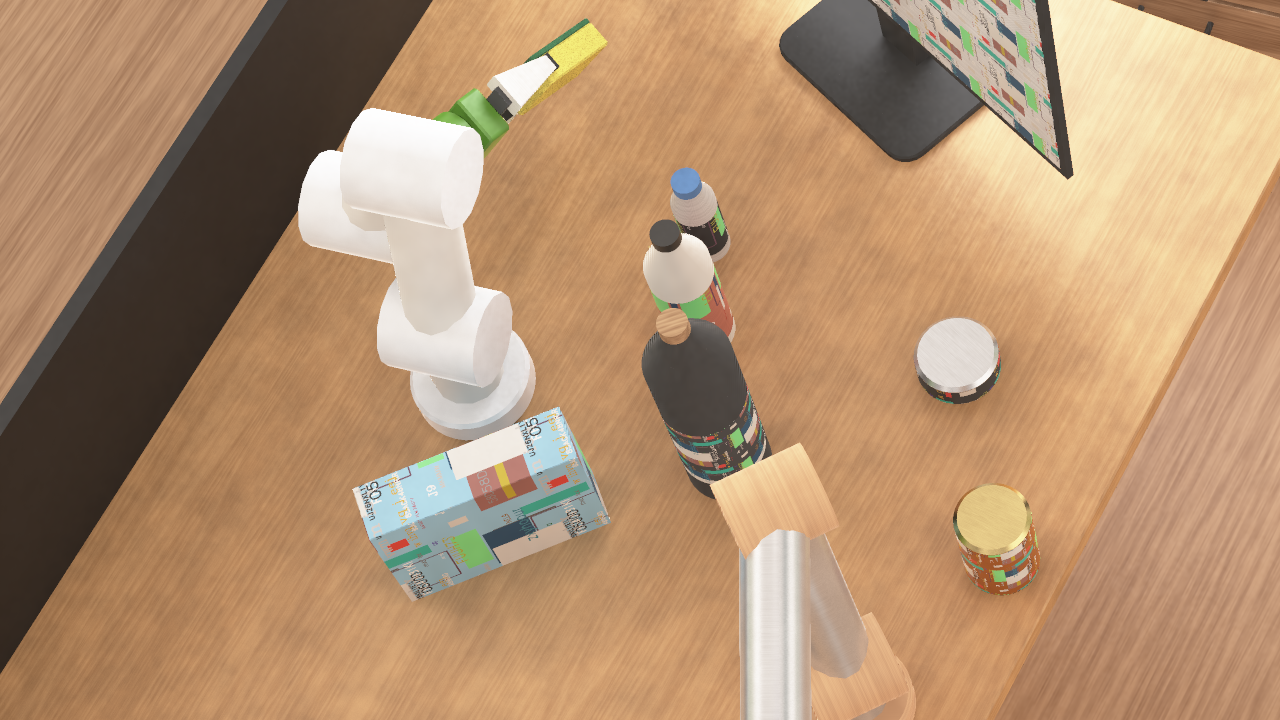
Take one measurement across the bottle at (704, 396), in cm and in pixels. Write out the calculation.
Physical span ≈ 8.6 cm
Edges: (661, 416), (744, 379)
Span in pixels = √((744 − 661)² + (416 − 379)²) = 91 px
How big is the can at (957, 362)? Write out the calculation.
Physical span ≈ 9.0 cm
Edges: (957, 316), (957, 403)
Span in pixels = 403 − 316 = 87 px
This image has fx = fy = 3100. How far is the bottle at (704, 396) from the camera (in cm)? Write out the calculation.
Depth = focal length × physical span / span in pixels = 3100 × 8.6 / 91 = 293.0 cm
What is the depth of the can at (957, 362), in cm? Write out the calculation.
Depth = focal length × physical span / span in pixels = 3100 × 9.0 / 87 = 320.7 cm
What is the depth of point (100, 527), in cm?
322.9
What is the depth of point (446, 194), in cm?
289.0
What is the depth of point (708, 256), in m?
3.057
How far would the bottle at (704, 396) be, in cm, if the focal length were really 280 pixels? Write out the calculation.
Depth = focal length × physical span / span in pixels = 280 × 8.6 / 91 = 26.5 cm
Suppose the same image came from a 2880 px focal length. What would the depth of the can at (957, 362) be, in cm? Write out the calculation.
Depth = focal length × physical span / span in pixels = 2880 × 9.0 / 87 = 297.9 cm
